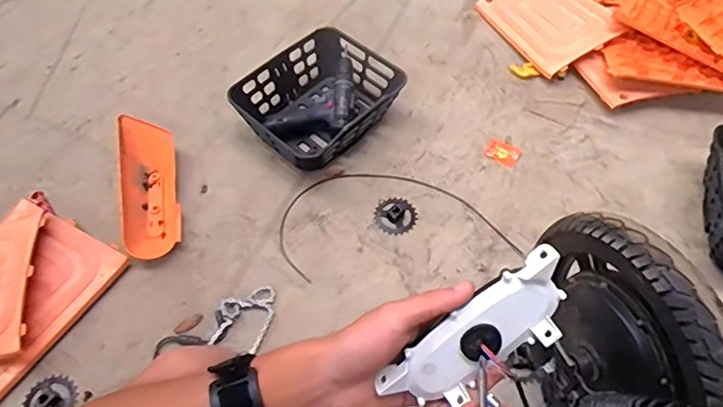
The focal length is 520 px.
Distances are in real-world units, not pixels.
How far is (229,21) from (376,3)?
0.400m

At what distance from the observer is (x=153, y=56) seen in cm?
130.7

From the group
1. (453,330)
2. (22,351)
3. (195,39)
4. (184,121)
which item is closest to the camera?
(453,330)

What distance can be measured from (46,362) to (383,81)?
0.883 meters

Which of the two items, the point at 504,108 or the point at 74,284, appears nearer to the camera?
the point at 74,284

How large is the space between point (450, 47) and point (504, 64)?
0.475ft

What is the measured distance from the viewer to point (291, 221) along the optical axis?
1059 millimetres

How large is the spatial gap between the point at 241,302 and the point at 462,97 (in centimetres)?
70.4

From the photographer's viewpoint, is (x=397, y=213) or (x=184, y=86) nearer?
(x=397, y=213)

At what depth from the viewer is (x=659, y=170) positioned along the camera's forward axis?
1.150 metres

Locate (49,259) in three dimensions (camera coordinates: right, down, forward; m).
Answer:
(-0.578, 0.104, 0.971)

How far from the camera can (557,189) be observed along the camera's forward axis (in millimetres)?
1114

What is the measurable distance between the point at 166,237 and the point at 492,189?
2.199 feet

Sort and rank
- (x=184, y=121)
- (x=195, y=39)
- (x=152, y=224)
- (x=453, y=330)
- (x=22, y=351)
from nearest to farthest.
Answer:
1. (x=453, y=330)
2. (x=22, y=351)
3. (x=152, y=224)
4. (x=184, y=121)
5. (x=195, y=39)

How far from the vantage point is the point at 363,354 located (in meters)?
0.358

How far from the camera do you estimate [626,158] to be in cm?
116.7

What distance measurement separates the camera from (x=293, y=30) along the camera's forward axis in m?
1.346

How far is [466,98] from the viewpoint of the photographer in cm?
125.9

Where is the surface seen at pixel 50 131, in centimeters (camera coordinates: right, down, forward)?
(-69.2, -15.9, 116.5)

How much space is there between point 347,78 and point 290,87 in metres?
0.143

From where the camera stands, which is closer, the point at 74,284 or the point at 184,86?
the point at 74,284

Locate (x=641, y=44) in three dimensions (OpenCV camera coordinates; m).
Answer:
(0.680, -0.386, 1.273)

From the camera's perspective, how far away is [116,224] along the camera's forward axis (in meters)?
1.071
